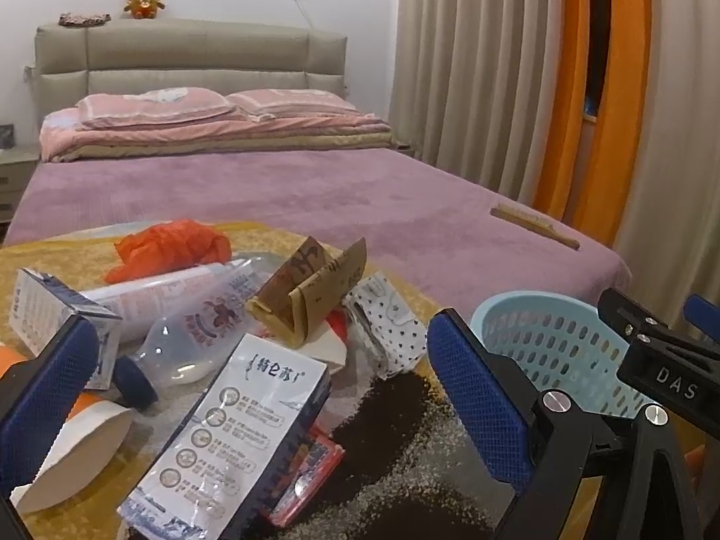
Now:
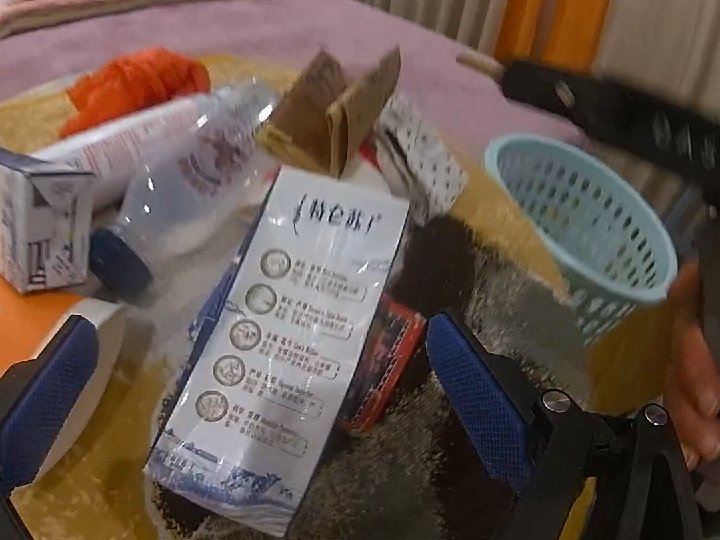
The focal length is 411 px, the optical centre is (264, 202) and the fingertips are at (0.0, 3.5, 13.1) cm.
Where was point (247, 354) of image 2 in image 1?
[200, 450]
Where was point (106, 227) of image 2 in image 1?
[128, 356]
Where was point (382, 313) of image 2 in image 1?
[308, 441]
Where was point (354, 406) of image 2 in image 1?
[276, 502]
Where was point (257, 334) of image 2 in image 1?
[208, 438]
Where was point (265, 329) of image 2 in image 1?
[214, 436]
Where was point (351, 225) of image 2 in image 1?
[283, 377]
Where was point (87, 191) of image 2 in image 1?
[116, 329]
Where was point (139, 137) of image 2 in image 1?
[163, 293]
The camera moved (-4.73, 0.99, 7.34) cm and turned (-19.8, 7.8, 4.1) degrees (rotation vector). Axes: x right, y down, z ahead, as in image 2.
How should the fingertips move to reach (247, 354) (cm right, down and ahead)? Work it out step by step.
Match in image 1: (200, 450)
Lens distortion: too large to triangulate
Depth ~ 13.3 cm
Right of the camera ~ -0.6 cm
Down from the camera ~ 5.2 cm
Offset = (right, down, depth) - fingertips = (-0.6, 5.2, 13.3) - (0.0, 3.5, 13.1) = (-0.6, 1.7, 0.2) cm
Between the fingers? maybe
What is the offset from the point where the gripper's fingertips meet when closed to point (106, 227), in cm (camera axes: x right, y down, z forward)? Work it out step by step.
Match in image 1: (128, 356)
Lens distortion: too large to triangulate
Depth ~ 19.7 cm
Right of the camera ~ -8.0 cm
Down from the camera ~ 1.3 cm
Offset = (right, down, depth) - fingertips = (-8.0, 1.3, 19.7) - (0.0, 3.5, 13.1) = (-8.0, -2.2, 6.6) cm
Between the fingers? no
